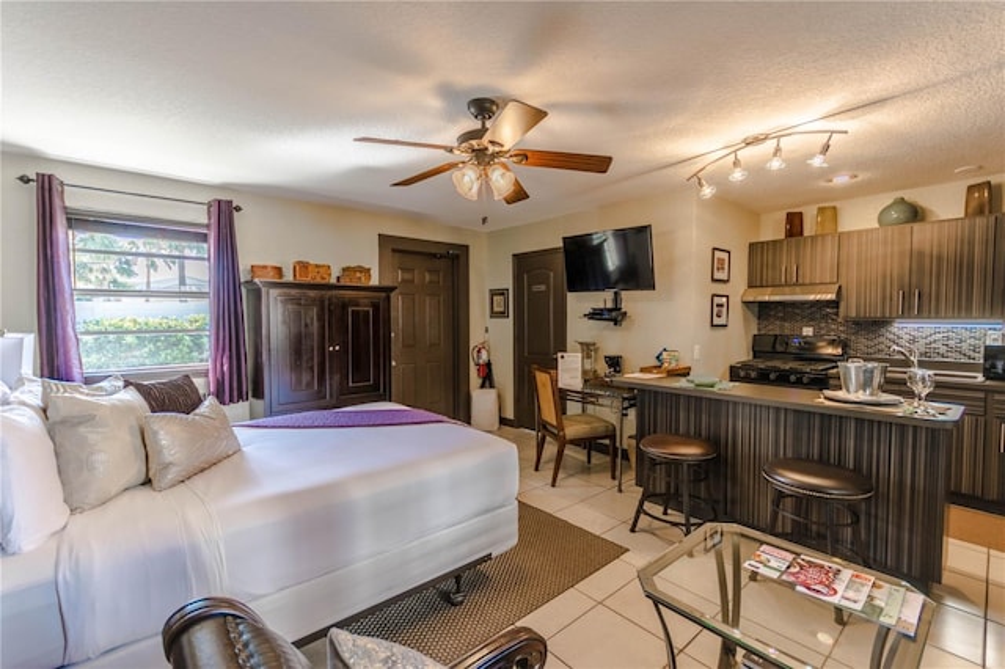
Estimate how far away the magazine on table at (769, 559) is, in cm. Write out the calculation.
Edge pixels: (743, 566), (795, 555)
Real size ≈ 21.2 cm
Apparent size = √((795 − 743)² + (566 − 555)²) = 53 px
Focal length ≈ 440 px
Depth = focal length × real size ÷ apparent size = 440 × 21.2 ÷ 53 = 176.0 cm
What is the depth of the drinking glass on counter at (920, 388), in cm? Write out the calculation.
Edge pixels: (920, 367), (920, 414)
Real size ≈ 23.6 cm
Apparent size = 414 − 367 = 47 px
Depth = focal length × real size ÷ apparent size = 440 × 23.6 ÷ 47 = 220.9 cm
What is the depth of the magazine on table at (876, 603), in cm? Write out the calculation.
Edge pixels: (888, 584), (872, 620)
Real size ≈ 13.0 cm
Apparent size = √((888 − 872)² + (620 − 584)²) = 39 px
Depth = focal length × real size ÷ apparent size = 440 × 13.0 ÷ 39 = 146.7 cm
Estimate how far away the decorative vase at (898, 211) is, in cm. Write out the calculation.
Edge pixels: (877, 218), (919, 211)
Real size ≈ 37.5 cm
Apparent size = √((919 − 877)² + (218 − 211)²) = 43 px
Depth = focal length × real size ÷ apparent size = 440 × 37.5 ÷ 43 = 383.7 cm
